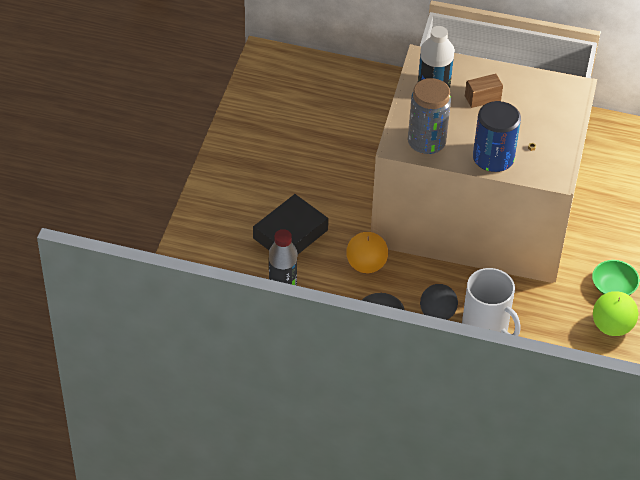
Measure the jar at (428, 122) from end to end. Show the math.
True size ≈ 13.9 cm
Endpoints: (426, 153), (432, 78)
Apparent size = √((432 - 426)² + (153 - 78)²) = 75 px
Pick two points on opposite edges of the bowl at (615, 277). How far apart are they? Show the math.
True size ≈ 5.7 cm
Endpoints: (615, 290), (616, 260)
Apparent size = √((616 - 615)² + (290 - 260)²) = 30 px
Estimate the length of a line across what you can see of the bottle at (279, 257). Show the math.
True size ≈ 4.8 cm
Endpoints: (269, 257), (296, 257)
Apparent size = 296 - 269 = 27 px
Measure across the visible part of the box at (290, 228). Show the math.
True size ≈ 9.4 cm
Endpoints: (275, 209), (306, 247)
Apparent size = √((306 - 275)² + (247 - 209)²) = 49 px
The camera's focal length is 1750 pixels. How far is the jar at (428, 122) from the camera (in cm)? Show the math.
Distance from the camera = focal length × true size / apparent size = 1750 × 13.9 / 75 = 324.3 cm
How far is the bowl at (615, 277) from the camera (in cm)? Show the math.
Distance from the camera = focal length × true size / apparent size = 1750 × 5.7 / 30 = 332.5 cm
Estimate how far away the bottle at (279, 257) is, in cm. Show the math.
Distance from the camera = focal length × true size / apparent size = 1750 × 4.8 / 27 = 311.1 cm
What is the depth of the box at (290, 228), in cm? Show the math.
Distance from the camera = focal length × true size / apparent size = 1750 × 9.4 / 49 = 335.7 cm
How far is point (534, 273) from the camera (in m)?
3.229
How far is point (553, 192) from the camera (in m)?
3.052
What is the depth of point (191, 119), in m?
4.647
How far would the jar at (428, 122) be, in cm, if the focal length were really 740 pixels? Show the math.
Distance from the camera = focal length × true size / apparent size = 740 × 13.9 / 75 = 137.1 cm
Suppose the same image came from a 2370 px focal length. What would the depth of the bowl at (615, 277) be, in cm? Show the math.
Distance from the camera = focal length × true size / apparent size = 2370 × 5.7 / 30 = 450.3 cm
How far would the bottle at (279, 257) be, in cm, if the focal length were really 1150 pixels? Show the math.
Distance from the camera = focal length × true size / apparent size = 1150 × 4.8 / 27 = 204.4 cm
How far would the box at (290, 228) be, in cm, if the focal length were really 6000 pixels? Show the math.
Distance from the camera = focal length × true size / apparent size = 6000 × 9.4 / 49 = 1151.0 cm
